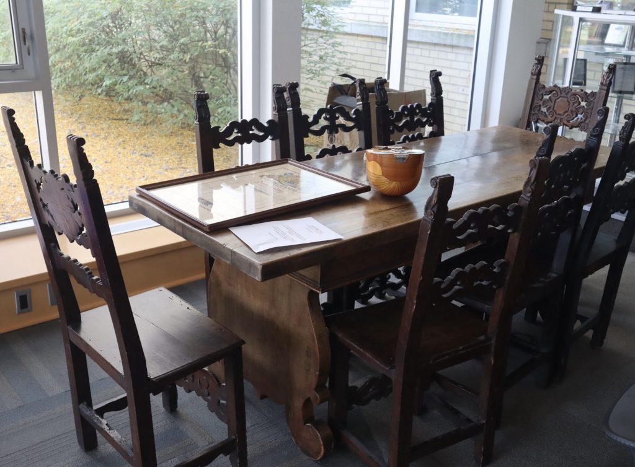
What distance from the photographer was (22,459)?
202 cm

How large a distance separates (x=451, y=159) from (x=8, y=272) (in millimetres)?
1856

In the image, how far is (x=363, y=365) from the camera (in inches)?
101

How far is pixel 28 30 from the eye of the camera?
2.75 m

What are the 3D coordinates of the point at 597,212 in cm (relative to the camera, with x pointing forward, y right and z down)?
(230, 98, -7)

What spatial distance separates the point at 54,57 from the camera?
2.92 metres

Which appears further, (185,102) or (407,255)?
(185,102)

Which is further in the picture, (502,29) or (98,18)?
(502,29)

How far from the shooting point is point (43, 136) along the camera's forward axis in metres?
2.94

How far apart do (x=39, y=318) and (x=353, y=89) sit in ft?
6.52

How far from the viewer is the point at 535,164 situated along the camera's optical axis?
1.67m

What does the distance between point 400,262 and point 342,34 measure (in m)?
2.41

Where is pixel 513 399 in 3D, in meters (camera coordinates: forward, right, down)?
(2.40, 0.72, 0.61)

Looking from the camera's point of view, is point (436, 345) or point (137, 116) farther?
point (137, 116)

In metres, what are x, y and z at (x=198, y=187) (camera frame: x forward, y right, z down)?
(2.01, -0.36, -0.14)

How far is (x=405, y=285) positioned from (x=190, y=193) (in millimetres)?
1237

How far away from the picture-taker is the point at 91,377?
2465 mm

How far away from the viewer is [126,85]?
317 cm

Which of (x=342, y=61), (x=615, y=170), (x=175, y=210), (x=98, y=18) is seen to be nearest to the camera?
(x=175, y=210)

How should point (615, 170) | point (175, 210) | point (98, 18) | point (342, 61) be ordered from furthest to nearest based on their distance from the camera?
point (342, 61), point (98, 18), point (615, 170), point (175, 210)

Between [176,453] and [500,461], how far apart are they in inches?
40.1

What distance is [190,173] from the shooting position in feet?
11.6

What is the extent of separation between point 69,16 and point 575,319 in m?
2.48
